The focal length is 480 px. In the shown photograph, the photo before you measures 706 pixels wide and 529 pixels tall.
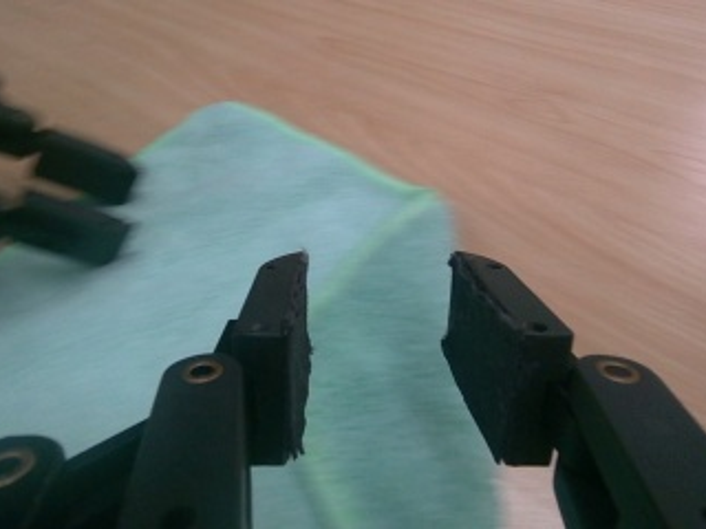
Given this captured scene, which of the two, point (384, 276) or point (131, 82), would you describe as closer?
point (384, 276)

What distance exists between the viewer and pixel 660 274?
175 millimetres

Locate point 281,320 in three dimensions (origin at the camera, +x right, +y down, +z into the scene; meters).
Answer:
(-0.012, 0.009, 0.077)

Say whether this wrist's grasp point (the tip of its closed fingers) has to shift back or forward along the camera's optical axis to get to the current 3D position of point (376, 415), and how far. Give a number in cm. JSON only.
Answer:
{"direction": "forward", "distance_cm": 3.8}

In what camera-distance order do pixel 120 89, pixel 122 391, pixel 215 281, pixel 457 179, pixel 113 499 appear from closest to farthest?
pixel 113 499
pixel 122 391
pixel 215 281
pixel 457 179
pixel 120 89

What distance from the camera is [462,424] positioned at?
0.147m

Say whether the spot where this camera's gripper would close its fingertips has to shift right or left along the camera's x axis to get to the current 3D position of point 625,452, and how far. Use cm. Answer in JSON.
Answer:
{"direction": "right", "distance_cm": 2.5}

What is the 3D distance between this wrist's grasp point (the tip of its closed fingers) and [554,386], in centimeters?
4.8

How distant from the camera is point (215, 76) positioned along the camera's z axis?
279mm

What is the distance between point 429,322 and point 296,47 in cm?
20.5

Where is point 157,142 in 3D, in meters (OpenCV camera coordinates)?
(-0.101, -0.063, 0.244)

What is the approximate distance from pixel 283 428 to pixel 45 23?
1.301 feet

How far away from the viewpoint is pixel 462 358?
0.320ft

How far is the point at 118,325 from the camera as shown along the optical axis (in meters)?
0.178

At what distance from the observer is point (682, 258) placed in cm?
17.8

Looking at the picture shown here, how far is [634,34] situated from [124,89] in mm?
293

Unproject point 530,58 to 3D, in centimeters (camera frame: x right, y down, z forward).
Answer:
(9.7, -11.3, 26.4)

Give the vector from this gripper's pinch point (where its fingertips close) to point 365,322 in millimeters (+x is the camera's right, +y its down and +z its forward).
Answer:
(-1, 12, 59)

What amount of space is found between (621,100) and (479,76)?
70 mm

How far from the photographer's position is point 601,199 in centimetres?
19.8

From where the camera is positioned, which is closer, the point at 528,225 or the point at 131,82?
the point at 528,225

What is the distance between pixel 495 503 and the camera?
134 mm

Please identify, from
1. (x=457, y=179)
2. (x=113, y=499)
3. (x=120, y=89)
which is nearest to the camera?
(x=113, y=499)

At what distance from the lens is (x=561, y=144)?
0.220 meters

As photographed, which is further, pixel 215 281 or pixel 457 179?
pixel 457 179

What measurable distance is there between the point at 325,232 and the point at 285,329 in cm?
12.5

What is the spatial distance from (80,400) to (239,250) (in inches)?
3.11
